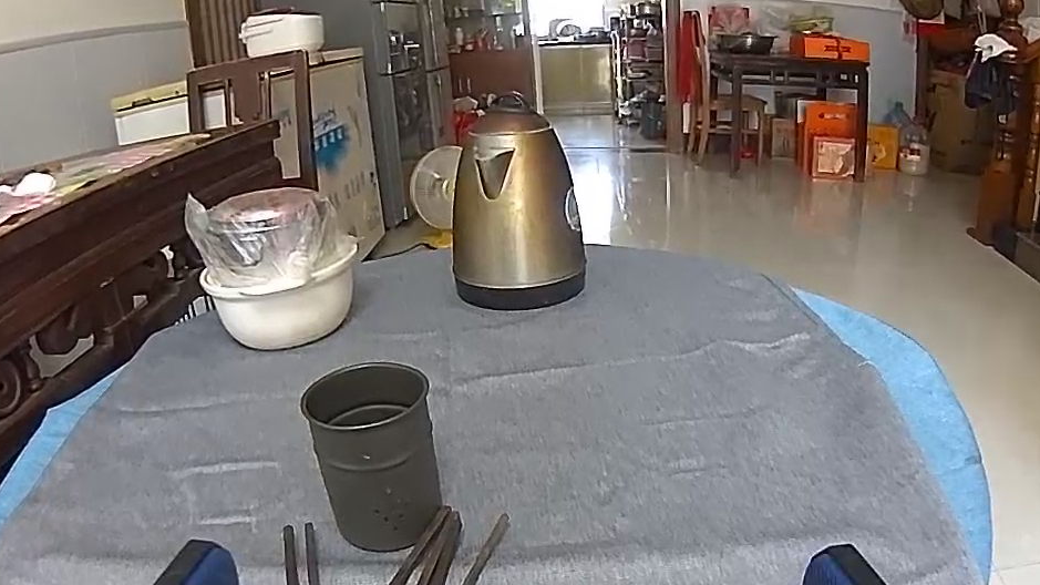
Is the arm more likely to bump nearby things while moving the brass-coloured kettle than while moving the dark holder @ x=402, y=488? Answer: yes
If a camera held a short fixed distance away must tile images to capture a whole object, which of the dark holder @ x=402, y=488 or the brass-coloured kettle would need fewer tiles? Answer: the dark holder
